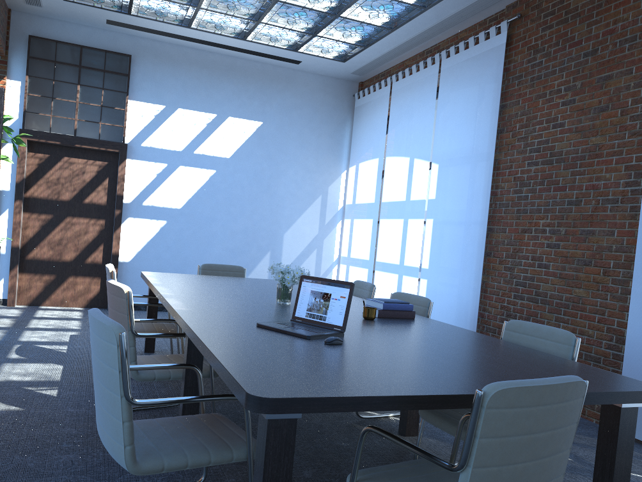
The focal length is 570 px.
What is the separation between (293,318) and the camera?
10.5ft

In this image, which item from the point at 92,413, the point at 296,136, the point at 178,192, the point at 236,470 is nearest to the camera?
the point at 236,470

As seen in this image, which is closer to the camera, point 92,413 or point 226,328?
point 226,328

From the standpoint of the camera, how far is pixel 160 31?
895 cm

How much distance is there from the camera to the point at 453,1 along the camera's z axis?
6249 mm

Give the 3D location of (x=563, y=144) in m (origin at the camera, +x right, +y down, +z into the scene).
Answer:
(2.24, -0.88, 5.27)

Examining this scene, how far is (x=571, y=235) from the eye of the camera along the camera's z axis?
16.6ft

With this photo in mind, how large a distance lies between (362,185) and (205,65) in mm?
3019

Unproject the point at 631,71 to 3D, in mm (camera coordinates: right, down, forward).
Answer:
(2523, -1375, 4671)

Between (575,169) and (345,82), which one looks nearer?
(575,169)

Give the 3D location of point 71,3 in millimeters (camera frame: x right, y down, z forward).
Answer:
(-3165, -3011, 7310)

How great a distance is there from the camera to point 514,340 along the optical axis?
3.42 m

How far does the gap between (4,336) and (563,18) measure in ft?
21.0

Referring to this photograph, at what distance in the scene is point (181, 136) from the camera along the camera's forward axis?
339 inches

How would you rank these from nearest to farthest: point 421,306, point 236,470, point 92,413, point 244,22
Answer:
point 236,470 → point 92,413 → point 421,306 → point 244,22

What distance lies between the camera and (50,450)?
3100mm

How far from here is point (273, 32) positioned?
25.4ft

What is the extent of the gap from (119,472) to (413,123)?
6.01 meters

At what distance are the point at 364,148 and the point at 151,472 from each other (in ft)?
24.4

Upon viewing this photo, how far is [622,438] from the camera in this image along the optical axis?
2.35 metres

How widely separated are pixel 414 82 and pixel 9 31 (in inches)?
217

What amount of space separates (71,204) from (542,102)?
634cm
